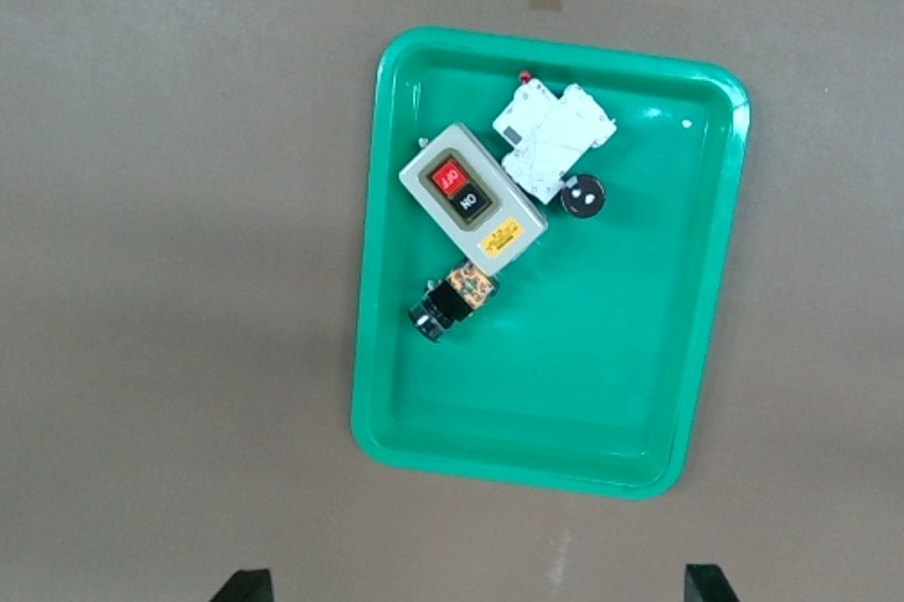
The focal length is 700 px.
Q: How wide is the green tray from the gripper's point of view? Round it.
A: 0.26m.
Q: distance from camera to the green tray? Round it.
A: 0.56m.
